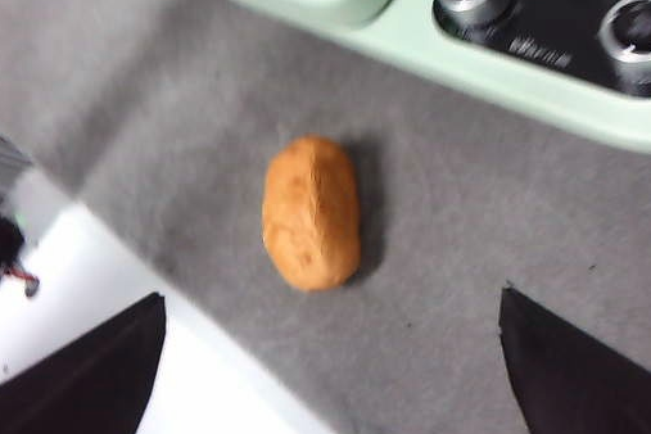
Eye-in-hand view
The potato width in cm?
=> 5.9 centimetres.
Need to know how long the potato is before moving on. Measure in cm.
=> 9.2 centimetres.
